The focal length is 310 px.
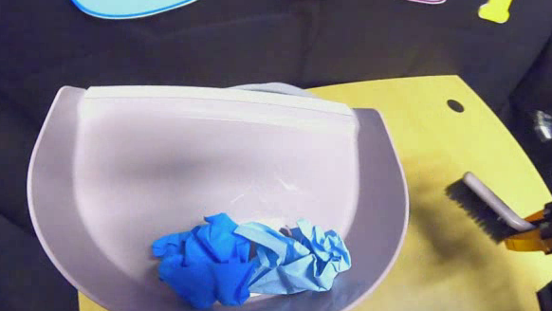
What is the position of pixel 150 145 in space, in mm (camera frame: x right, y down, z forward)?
(-70, -8, 162)

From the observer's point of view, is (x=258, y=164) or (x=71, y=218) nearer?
(x=71, y=218)

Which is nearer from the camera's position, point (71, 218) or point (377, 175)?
point (71, 218)

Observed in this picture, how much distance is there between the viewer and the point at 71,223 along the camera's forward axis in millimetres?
123

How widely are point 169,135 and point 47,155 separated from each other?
0.231 ft

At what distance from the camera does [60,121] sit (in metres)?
0.141

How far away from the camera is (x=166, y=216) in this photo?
149 millimetres

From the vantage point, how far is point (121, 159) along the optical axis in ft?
0.509

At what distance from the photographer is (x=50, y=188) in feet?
0.401

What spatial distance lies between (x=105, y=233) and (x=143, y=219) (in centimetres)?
2.3

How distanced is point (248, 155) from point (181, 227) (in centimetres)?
6.0

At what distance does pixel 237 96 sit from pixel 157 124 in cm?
5.1

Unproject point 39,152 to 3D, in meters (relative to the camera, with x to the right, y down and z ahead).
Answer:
(-0.120, -0.008, 0.122)

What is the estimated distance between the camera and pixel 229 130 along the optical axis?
6.90 inches

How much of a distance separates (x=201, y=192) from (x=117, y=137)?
2.45 inches

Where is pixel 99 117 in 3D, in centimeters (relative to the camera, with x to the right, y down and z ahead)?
(-10.3, -3.0, 15.8)

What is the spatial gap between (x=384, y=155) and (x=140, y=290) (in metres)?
0.162

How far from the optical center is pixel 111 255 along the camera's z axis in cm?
13.0

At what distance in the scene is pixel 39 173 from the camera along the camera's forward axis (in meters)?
0.118

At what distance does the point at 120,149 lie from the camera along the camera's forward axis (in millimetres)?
157
